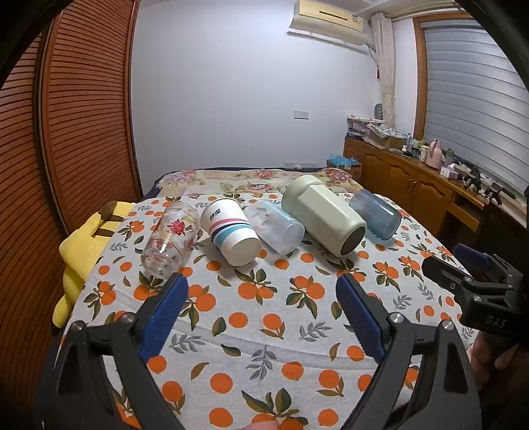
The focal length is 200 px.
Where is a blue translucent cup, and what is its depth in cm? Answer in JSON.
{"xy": [375, 213], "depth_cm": 33.6}
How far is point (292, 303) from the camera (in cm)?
22.6
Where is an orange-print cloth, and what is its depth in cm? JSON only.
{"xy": [264, 331], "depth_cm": 19.2}
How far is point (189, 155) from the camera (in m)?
2.033
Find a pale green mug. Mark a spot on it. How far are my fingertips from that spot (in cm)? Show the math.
Where the fingertips would meet: at (263, 272), depth ≈ 13.1 cm
Pale green mug: at (322, 218), depth ≈ 28.6 cm
Ahead = object depth - fingertip depth = 28.6 - 13.1 = 15.5 cm
Right of the fingertips ≈ 8.6 cm
Down from the fingertips ≈ -3.7 cm
Distance = sqrt(ahead^2 + right^2 + down^2) = sqrt(15.5^2 + 8.6^2 + (-3.7)^2) = 18.1 cm
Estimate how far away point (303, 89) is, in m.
1.858
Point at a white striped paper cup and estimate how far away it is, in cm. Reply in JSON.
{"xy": [230, 232], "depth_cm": 25.7}
